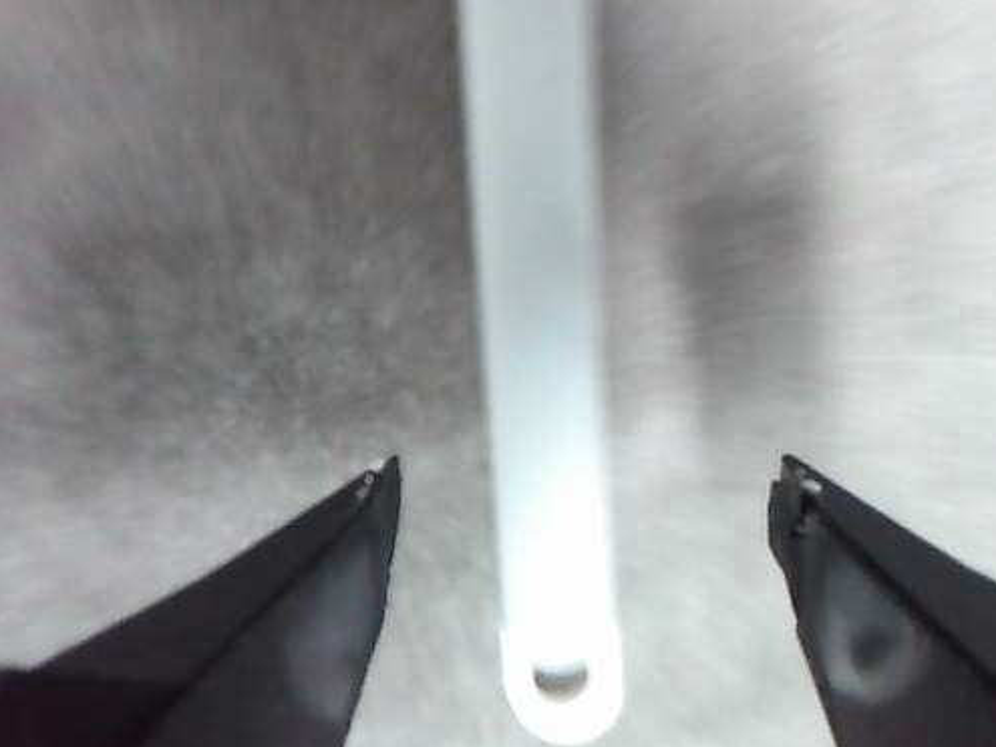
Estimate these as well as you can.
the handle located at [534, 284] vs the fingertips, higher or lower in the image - higher
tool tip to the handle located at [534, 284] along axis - 0.034 meters
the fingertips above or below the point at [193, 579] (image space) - above
